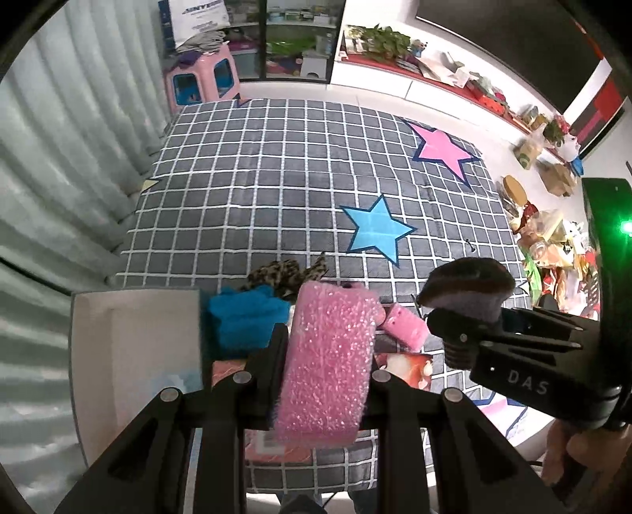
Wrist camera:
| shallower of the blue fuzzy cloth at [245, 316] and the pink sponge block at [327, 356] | The pink sponge block |
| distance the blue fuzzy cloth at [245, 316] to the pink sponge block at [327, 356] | 6.4 inches |
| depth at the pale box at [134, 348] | 10.9 inches |
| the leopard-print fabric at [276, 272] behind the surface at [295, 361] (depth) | 8.1 inches |
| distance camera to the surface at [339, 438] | 2.6 inches |
